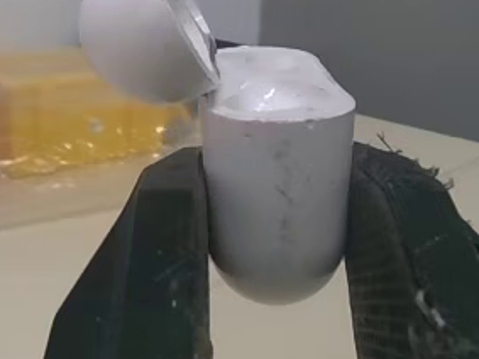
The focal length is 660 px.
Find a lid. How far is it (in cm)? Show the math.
Position in the image: (144, 34)
Edges: (97, 69), (194, 4)
Size in the image = √((194 - 97)² + (69 - 4)²) = 117 px
Real size ≈ 1.5 cm
Depth = focal length · real size / size in the image = 660 · 1.5 / 117 = 8.5 cm
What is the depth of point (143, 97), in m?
0.084
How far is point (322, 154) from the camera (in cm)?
8.1
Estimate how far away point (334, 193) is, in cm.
8.3
